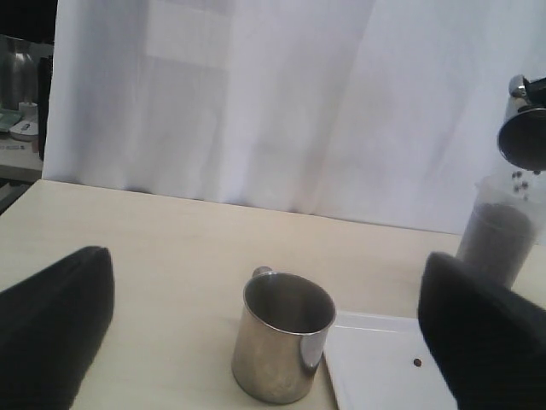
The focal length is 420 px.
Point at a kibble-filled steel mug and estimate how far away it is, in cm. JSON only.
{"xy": [288, 312], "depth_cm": 40.8}
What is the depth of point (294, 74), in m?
0.639
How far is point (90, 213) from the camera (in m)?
0.605
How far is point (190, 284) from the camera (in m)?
0.495
